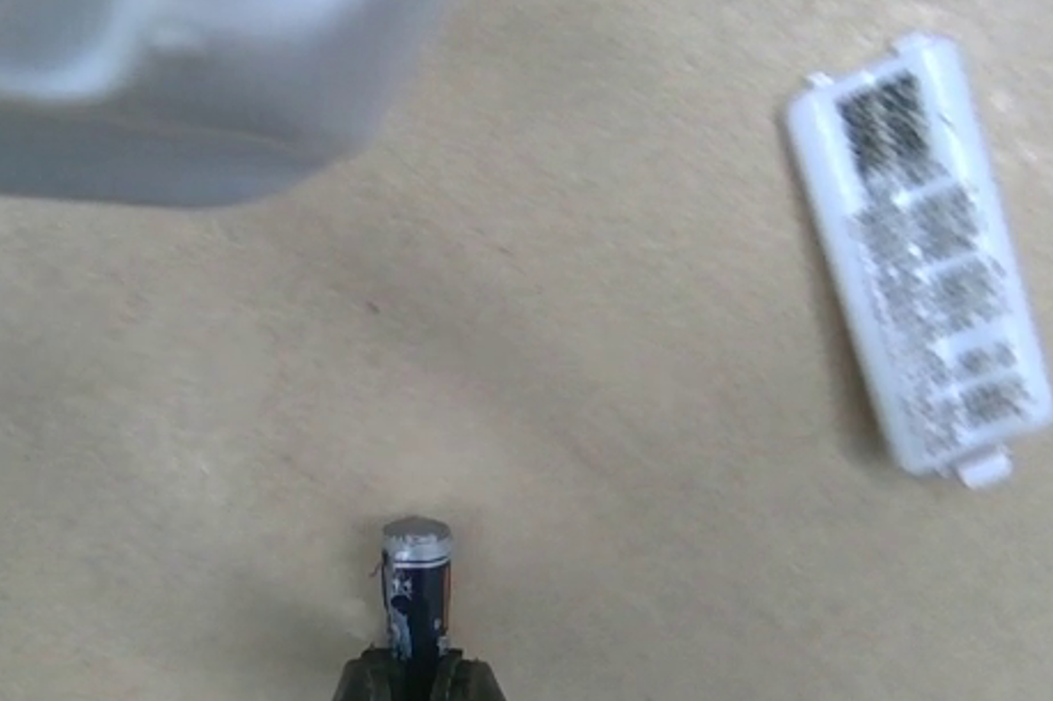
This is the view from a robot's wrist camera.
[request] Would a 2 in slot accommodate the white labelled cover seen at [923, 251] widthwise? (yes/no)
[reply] yes
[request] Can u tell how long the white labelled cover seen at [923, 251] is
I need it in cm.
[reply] 6.1 cm
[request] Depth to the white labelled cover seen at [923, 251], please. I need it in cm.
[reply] 13.6 cm
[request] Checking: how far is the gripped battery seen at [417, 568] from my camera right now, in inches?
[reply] 5.5 in
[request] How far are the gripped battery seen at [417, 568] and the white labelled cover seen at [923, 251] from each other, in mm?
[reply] 82 mm
